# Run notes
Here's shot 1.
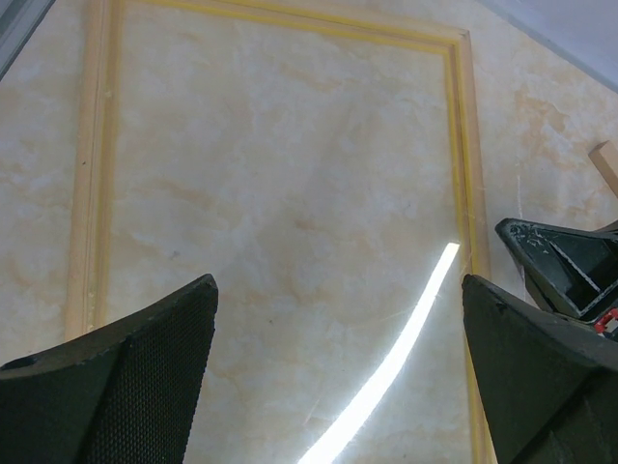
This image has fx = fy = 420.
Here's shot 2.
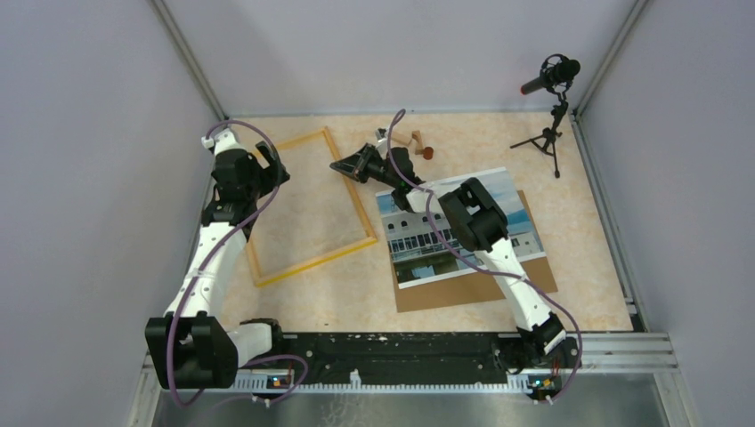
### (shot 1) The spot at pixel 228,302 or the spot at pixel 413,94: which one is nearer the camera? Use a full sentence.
For the spot at pixel 228,302 versus the spot at pixel 413,94, closer to the camera is the spot at pixel 228,302.

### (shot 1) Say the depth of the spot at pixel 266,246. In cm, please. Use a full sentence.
The spot at pixel 266,246 sits 34.1 centimetres from the camera.

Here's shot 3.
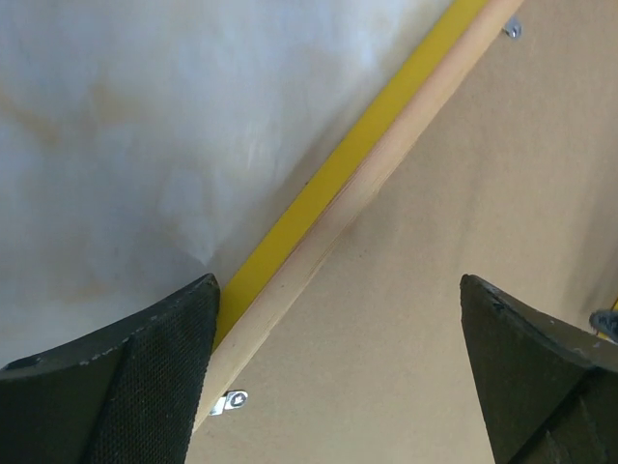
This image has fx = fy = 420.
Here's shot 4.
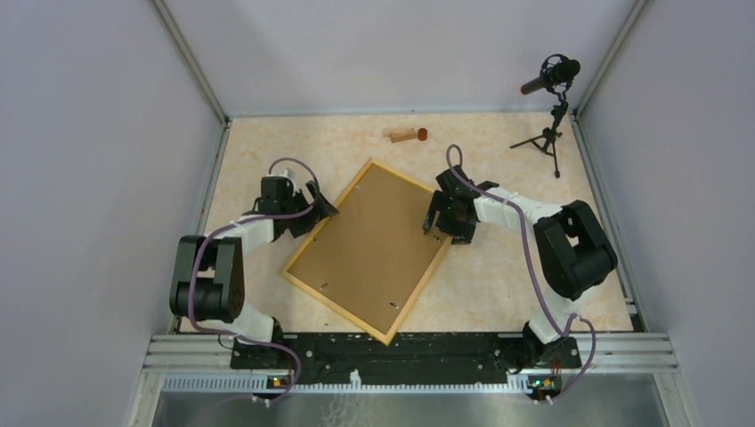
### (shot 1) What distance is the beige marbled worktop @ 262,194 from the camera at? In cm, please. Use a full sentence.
The distance from the camera to the beige marbled worktop @ 262,194 is 34.7 centimetres.

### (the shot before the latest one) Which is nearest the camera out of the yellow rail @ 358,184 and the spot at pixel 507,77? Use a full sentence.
Checking the yellow rail @ 358,184 against the spot at pixel 507,77, the one with less depth is the yellow rail @ 358,184.

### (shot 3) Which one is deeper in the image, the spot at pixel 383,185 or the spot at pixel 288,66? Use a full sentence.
In terms of distance to the camera, between the spot at pixel 288,66 and the spot at pixel 383,185 the larger belongs to the spot at pixel 383,185.

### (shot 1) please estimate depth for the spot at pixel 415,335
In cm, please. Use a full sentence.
The z-distance from the camera to the spot at pixel 415,335 is 36.0 centimetres.

